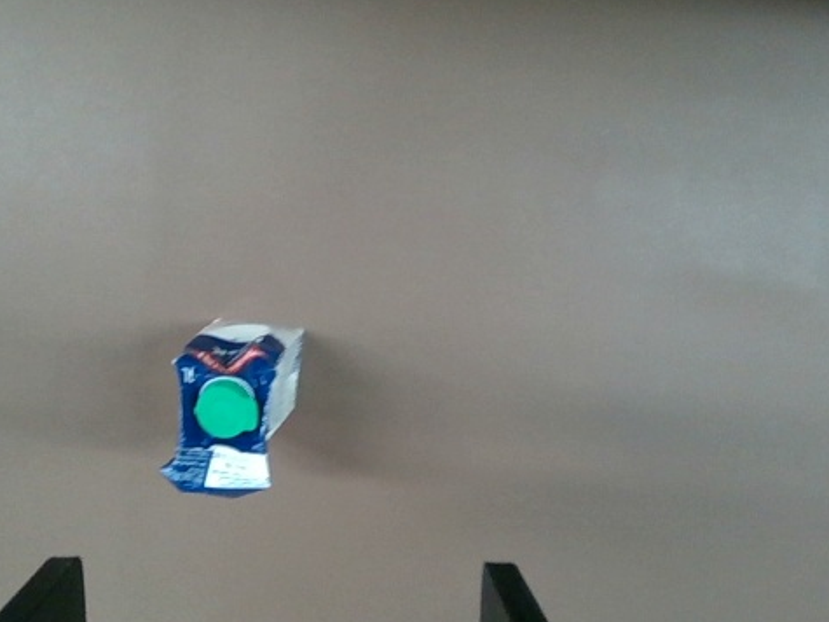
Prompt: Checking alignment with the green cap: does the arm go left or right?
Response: left

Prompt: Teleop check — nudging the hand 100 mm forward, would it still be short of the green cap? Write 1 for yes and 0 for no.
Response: 1

